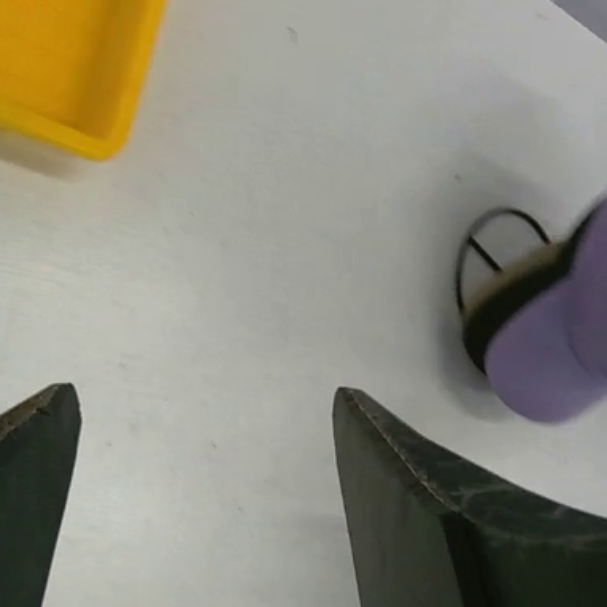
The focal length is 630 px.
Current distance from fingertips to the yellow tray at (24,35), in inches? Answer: 13.7 in
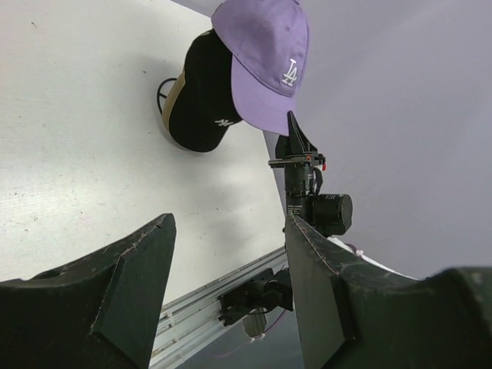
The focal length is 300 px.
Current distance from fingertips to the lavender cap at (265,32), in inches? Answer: 16.2 in
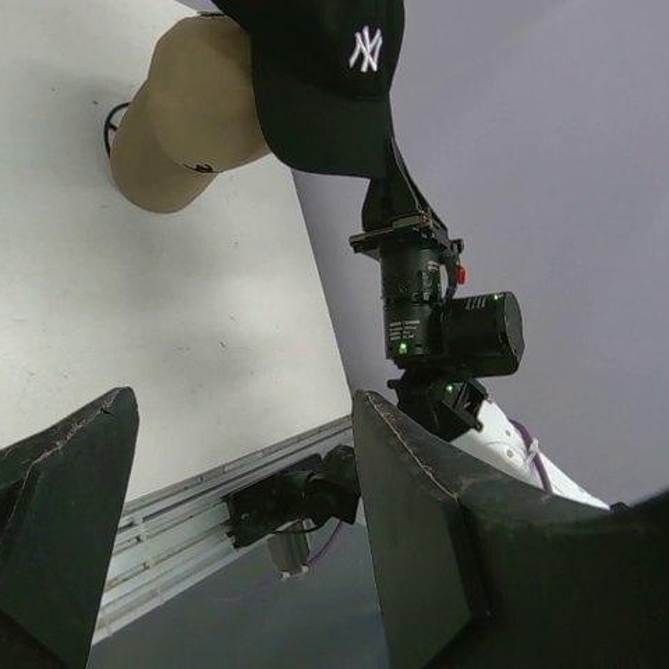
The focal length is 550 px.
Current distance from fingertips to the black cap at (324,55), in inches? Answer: 15.8 in
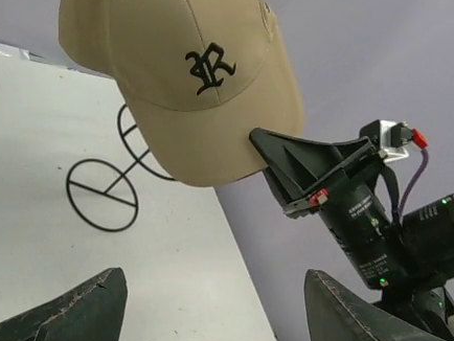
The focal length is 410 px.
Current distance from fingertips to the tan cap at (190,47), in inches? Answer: 10.4 in
